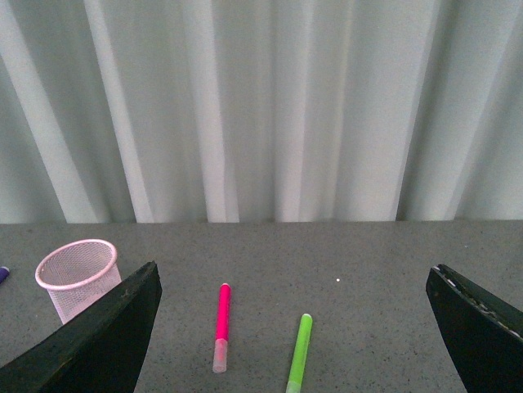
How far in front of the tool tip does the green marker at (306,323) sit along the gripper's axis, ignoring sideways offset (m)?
0.207 meters along the approach axis.
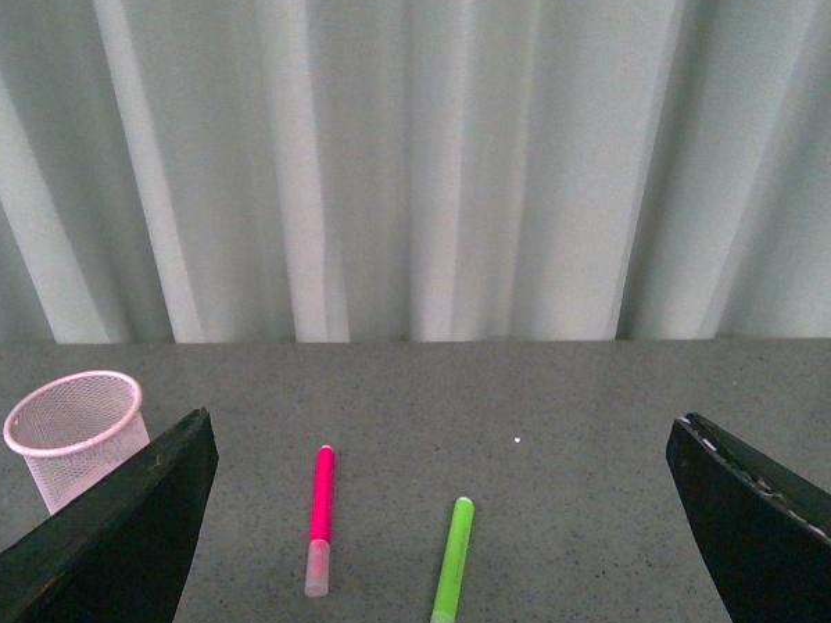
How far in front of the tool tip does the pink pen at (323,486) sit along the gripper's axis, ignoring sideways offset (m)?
0.233 meters along the approach axis.
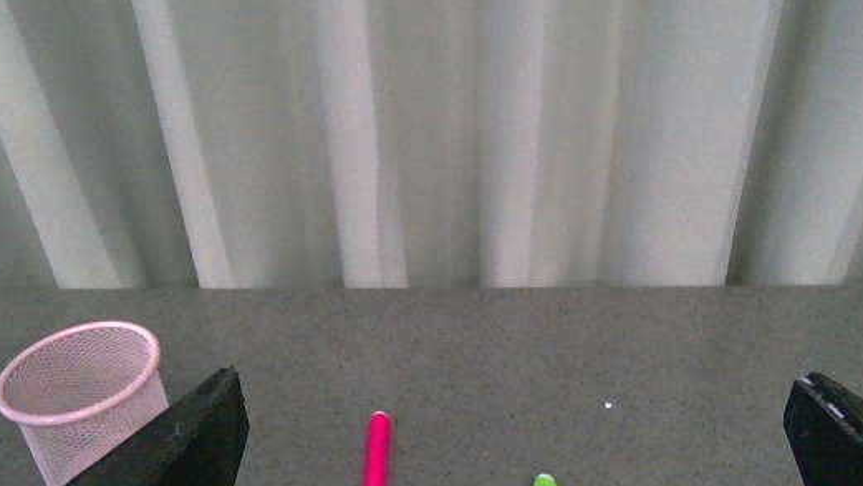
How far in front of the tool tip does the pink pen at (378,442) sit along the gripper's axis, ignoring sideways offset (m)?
0.249 meters along the approach axis.
